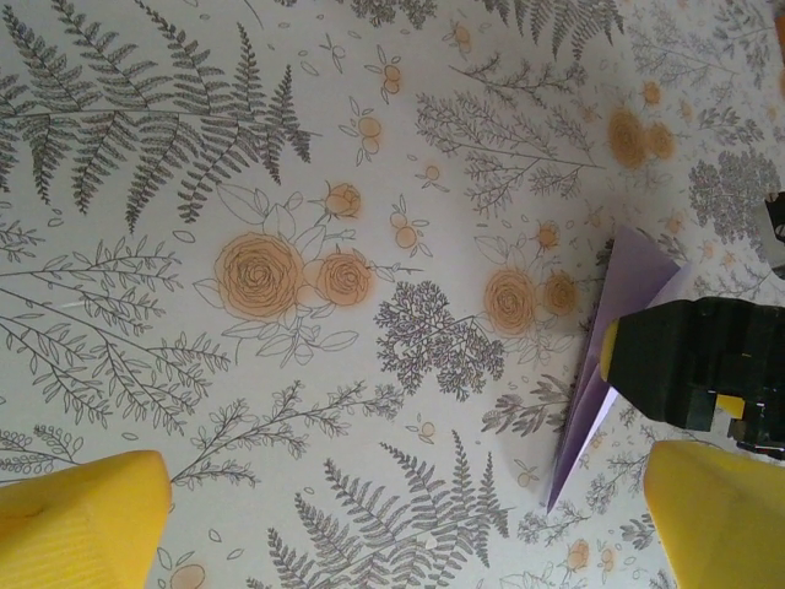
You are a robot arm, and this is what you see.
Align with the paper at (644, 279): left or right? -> The answer is right.
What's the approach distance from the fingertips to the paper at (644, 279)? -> 24.3cm.
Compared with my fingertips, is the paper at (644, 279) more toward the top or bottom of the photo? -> The paper at (644, 279) is closer to the top edge than the fingertips.
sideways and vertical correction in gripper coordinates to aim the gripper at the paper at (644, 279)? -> It's 17.5cm right and 6.6cm down in the gripper's frame.
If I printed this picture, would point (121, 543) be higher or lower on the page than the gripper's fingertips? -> In the picture, point (121, 543) appears lower than the gripper's fingertips.
